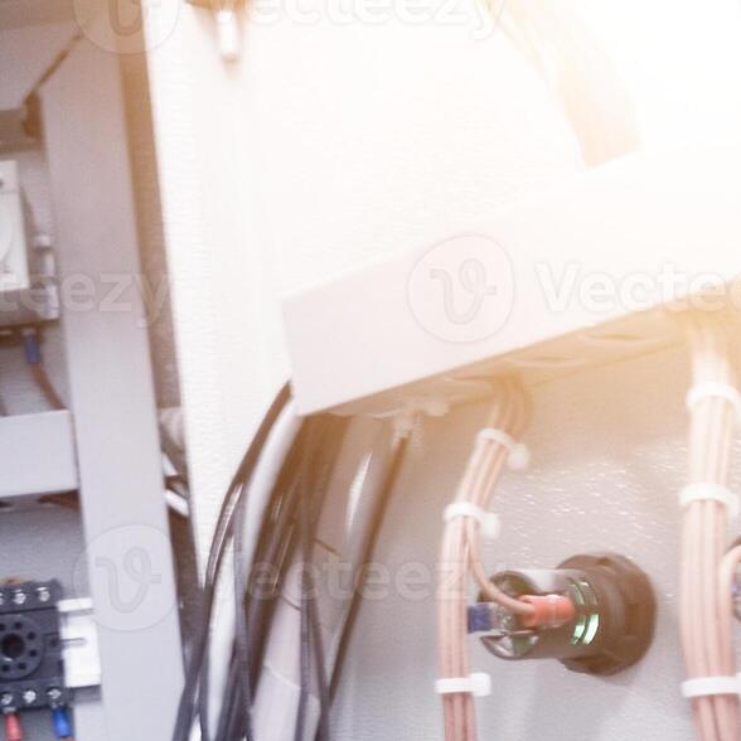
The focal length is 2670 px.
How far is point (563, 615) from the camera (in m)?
0.802
